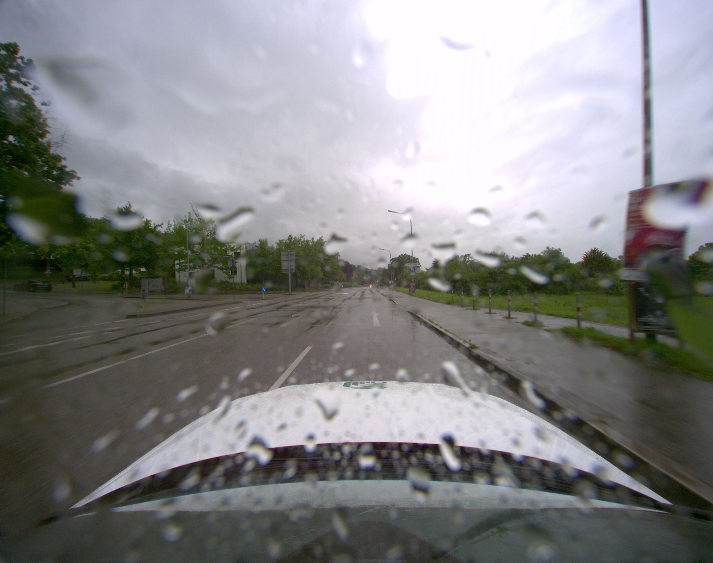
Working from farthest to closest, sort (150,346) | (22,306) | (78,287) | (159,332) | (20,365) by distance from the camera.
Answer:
(78,287)
(22,306)
(159,332)
(150,346)
(20,365)

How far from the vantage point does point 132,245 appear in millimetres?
40831

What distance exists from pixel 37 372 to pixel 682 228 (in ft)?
36.7

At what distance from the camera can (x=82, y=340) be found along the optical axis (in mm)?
7389

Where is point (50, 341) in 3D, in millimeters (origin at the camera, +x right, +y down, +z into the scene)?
(-8711, 1695, 7470)

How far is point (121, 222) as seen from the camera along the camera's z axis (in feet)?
133

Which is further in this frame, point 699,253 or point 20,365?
point 699,253

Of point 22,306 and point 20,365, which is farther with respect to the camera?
point 22,306

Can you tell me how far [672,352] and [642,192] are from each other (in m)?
2.68

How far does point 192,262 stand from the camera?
42.6 metres

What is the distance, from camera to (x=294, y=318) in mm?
11660

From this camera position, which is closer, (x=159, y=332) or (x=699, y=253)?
(x=159, y=332)

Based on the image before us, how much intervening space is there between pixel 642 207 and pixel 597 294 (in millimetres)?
59754

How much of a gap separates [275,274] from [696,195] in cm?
5359

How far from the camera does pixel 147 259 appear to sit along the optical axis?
135 feet

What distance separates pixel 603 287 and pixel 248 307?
62.0 m

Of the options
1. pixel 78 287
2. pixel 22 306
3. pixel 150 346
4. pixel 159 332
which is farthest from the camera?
pixel 78 287

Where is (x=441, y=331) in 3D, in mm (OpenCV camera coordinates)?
(2304, 1471, 7702)

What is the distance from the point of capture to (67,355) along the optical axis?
580 cm

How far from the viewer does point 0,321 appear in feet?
43.1

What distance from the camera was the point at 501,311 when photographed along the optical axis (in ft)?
35.9

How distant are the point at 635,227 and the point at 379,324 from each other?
22.9 ft

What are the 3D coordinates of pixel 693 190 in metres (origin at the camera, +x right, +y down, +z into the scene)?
(5.12, -1.36, 4.11)
